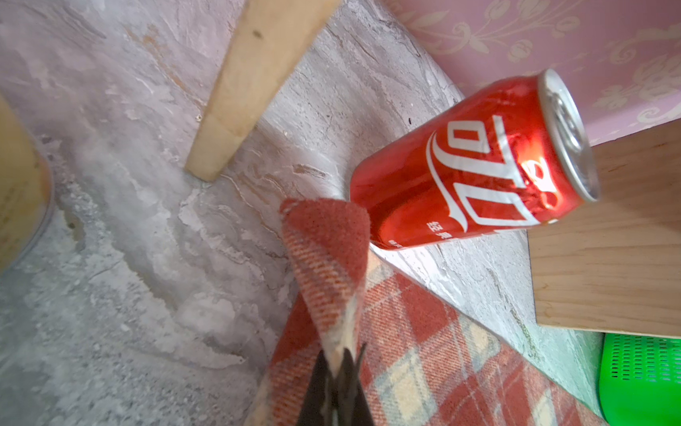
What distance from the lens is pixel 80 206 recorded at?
0.103 metres

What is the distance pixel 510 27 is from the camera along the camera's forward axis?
28.1 cm

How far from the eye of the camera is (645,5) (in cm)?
24.3

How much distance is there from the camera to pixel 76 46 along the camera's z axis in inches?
4.43

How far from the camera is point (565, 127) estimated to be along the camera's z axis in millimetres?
109

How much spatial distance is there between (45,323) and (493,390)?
0.289m

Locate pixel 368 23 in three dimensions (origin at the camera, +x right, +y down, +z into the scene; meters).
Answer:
(0.026, -0.165, 0.248)

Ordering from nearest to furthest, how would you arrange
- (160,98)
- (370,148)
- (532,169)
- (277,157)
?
(532,169)
(160,98)
(277,157)
(370,148)

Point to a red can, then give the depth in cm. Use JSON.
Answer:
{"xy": [472, 168], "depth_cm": 11.4}

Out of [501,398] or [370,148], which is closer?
[370,148]

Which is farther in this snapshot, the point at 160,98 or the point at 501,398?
the point at 501,398

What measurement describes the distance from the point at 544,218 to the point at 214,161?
0.462 ft

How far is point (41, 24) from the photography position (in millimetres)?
107

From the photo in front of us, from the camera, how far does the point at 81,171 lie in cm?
10.5

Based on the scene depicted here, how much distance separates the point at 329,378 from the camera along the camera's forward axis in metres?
0.079

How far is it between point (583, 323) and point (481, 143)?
0.974 feet

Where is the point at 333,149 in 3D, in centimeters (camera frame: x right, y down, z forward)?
(-0.5, -4.2, 18.8)

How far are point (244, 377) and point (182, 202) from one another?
82 millimetres
